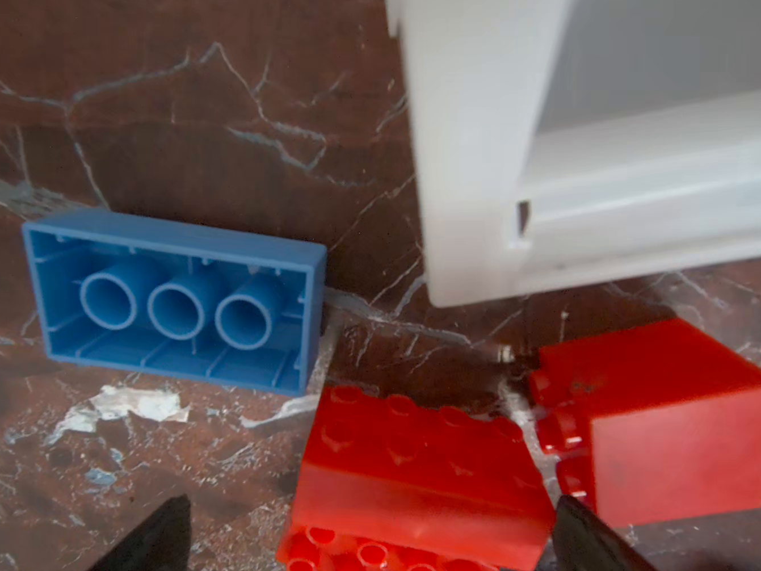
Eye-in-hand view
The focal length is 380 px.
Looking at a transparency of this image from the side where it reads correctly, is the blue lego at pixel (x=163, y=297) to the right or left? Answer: left
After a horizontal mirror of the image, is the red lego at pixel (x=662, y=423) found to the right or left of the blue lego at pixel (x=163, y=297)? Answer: left
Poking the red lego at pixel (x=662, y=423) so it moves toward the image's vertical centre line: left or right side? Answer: right
